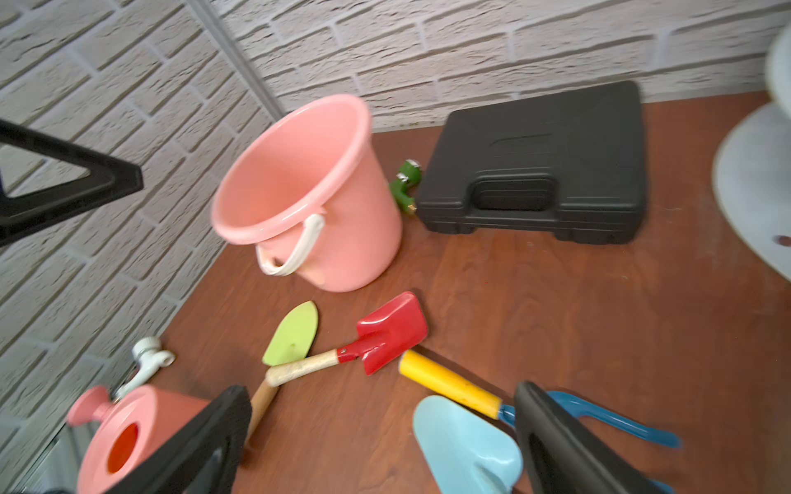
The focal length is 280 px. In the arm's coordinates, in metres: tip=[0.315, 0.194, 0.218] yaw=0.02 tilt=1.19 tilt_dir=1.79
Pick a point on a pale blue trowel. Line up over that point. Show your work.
Pale blue trowel: pixel (473, 457)
Spot straight below the gripper: (489, 453)
Offset right in the picture ≈ -0.014 m
Offset up in the picture ≈ -0.002 m
Picture right, in the arm's axes = (cos(yaw), sin(yaw)) = (cos(0.02), sin(0.02)) = (1.000, 0.020)
Picture up, in the arm's axes = (-sin(yaw), cos(yaw)) = (-0.020, 1.000)
Move = offset right · picture right + offset up · picture up = -0.014 · (1.000, 0.020) + (-0.002) · (-0.020, 1.000) = (-0.014, -0.002) m
Goal = tip + move = (0.315, 0.194) + (-0.014, -0.002) = (0.301, 0.192) m
Length of the move = √((-0.014)² + (-0.002)²) = 0.014 m
Lined up before the move (within 0.02 m)? 0.014 < 0.02, so yes
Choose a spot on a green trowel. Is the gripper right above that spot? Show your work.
Green trowel: pixel (292, 340)
Spot straight below the gripper: (489, 453)
Offset right in the picture ≈ -0.255 m
Offset up in the picture ≈ 0.135 m
Picture right, in the arm's axes = (cos(yaw), sin(yaw)) = (cos(0.02), sin(0.02)) = (1.000, 0.020)
Picture up, in the arm's axes = (-sin(yaw), cos(yaw)) = (-0.020, 1.000)
Move = offset right · picture right + offset up · picture up = -0.255 · (1.000, 0.020) + 0.135 · (-0.020, 1.000) = (-0.258, 0.130) m
Goal = tip + move = (0.315, 0.194) + (-0.258, 0.130) = (0.057, 0.324) m
Length of the move = √((-0.258)² + 0.130²) = 0.289 m
Lined up (within 0.02 m)? 0.289 ≥ 0.02, so no
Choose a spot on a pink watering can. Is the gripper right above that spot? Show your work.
Pink watering can: pixel (149, 415)
Spot straight below the gripper: (489, 453)
Offset right in the picture ≈ -0.309 m
Offset up in the picture ≈ 0.028 m
Picture right, in the arm's axes = (cos(yaw), sin(yaw)) = (cos(0.02), sin(0.02)) = (1.000, 0.020)
Picture up, in the arm's axes = (-sin(yaw), cos(yaw)) = (-0.020, 1.000)
Move = offset right · picture right + offset up · picture up = -0.309 · (1.000, 0.020) + 0.028 · (-0.020, 1.000) = (-0.310, 0.022) m
Goal = tip + move = (0.315, 0.194) + (-0.310, 0.022) = (0.005, 0.216) m
Length of the move = √((-0.310)² + 0.022²) = 0.311 m
Lined up (within 0.02 m)? 0.311 ≥ 0.02, so no
